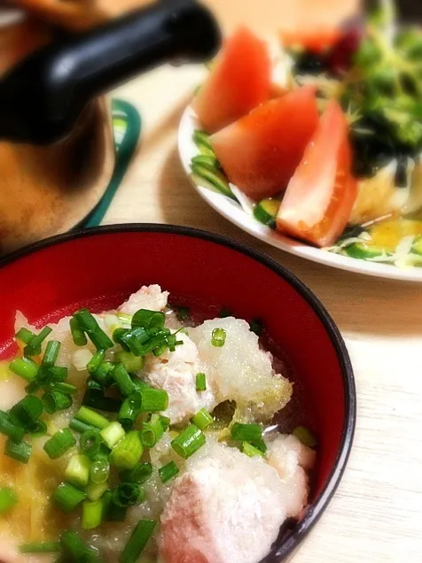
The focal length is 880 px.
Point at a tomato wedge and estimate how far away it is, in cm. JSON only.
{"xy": [321, 184], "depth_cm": 32.8}
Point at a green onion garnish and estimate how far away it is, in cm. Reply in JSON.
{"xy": [92, 329], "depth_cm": 25.9}
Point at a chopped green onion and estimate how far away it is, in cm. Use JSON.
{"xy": [41, 547], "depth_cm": 22.8}
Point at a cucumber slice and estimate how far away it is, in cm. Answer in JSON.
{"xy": [214, 179], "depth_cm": 34.1}
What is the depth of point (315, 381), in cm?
26.5
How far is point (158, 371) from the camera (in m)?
0.26
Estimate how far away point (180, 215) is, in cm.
34.8
